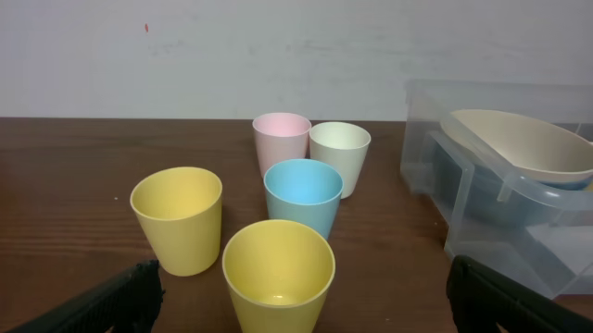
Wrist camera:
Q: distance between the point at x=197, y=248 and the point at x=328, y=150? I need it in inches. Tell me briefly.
I'd say 6.8 inches.
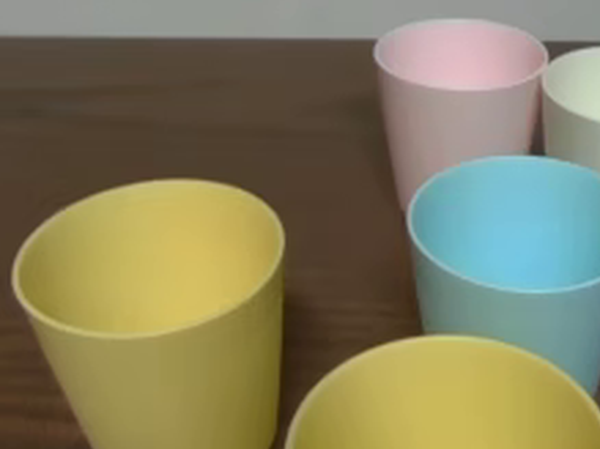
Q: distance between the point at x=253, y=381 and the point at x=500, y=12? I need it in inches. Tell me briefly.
I'd say 14.7 inches.
